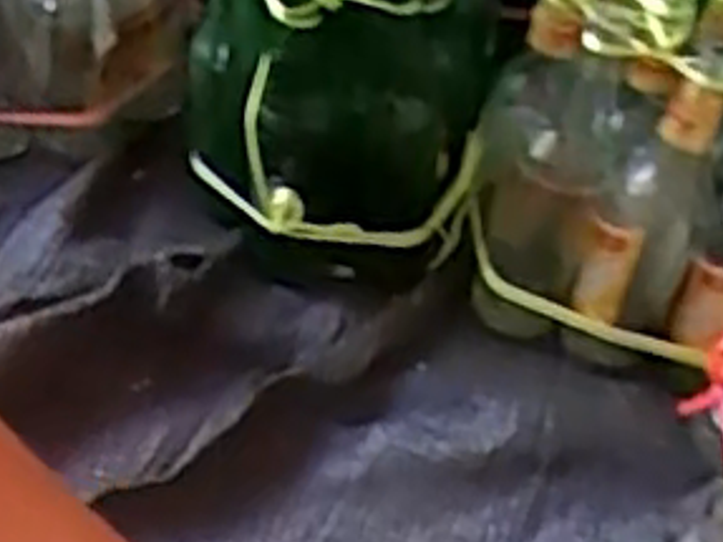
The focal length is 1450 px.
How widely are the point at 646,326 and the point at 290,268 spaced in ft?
0.874

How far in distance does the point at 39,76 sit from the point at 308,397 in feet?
1.153

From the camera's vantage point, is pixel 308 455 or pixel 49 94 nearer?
pixel 308 455

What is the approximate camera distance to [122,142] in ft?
3.814

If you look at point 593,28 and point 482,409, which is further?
point 482,409

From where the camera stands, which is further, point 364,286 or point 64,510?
point 364,286

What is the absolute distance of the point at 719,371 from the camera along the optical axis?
37.91 inches

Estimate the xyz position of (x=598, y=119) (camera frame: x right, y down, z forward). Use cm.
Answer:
(16.7, -10.7, 102.7)

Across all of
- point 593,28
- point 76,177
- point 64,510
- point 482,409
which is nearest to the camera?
point 64,510

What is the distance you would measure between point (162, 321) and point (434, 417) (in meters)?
0.208

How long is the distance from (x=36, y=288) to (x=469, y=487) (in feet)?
1.098

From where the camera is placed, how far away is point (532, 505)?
98.6 centimetres

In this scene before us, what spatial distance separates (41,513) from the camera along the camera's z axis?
1.032ft

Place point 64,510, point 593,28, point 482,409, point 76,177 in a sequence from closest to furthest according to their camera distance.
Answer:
point 64,510
point 593,28
point 482,409
point 76,177

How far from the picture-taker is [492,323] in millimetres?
1056

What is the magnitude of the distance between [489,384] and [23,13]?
1.483 ft

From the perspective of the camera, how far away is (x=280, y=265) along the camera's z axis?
1099 millimetres

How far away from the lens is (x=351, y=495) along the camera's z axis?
101.2cm

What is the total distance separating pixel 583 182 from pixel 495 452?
7.67 inches

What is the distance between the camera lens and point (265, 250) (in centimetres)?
110.2

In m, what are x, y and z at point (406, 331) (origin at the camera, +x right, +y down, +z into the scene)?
(0.034, 0.045, 1.074)

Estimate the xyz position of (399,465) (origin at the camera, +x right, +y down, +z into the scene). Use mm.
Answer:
(26, 136, 1013)

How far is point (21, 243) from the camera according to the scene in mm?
1067
